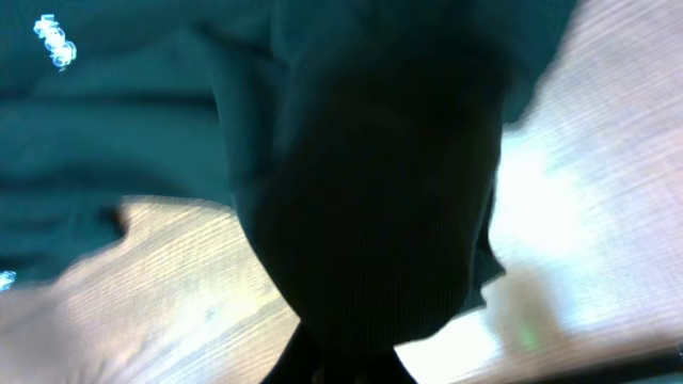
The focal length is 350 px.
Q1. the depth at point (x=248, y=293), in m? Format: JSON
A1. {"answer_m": 0.306}

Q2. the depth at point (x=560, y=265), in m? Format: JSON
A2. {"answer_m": 0.249}

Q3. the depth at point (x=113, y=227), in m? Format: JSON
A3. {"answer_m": 0.284}

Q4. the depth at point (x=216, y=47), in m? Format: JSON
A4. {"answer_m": 0.202}

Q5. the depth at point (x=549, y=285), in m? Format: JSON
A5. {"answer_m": 0.259}

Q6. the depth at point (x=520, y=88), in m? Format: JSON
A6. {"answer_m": 0.191}

